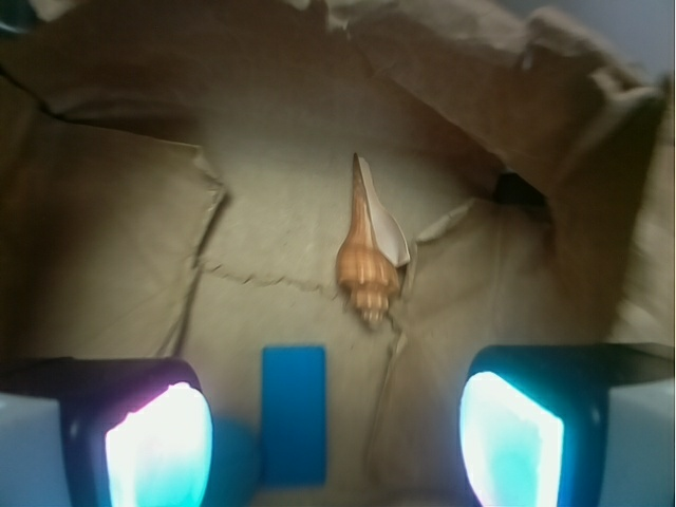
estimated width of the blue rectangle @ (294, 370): 1 in
